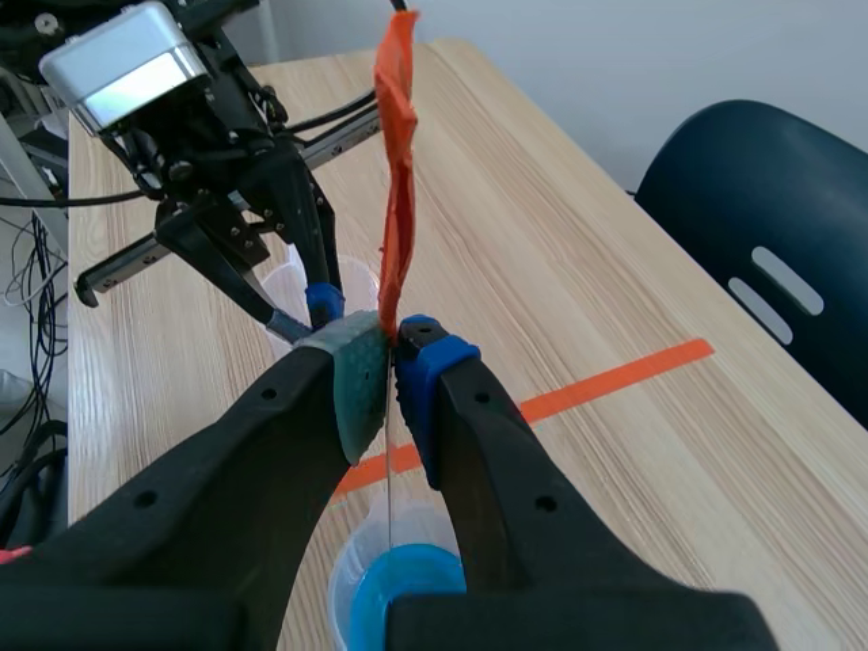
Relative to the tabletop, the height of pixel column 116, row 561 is 0.33 meters.
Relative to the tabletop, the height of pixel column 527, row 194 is 0.00 meters.
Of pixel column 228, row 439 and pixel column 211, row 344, pixel column 228, row 439 is higher.
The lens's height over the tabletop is 0.39 meters.
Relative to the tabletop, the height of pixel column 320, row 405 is 0.30 meters.
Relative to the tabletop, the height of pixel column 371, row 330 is 0.30 meters.
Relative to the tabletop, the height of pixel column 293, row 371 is 0.31 meters.
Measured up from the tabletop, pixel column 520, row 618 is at 0.34 meters.
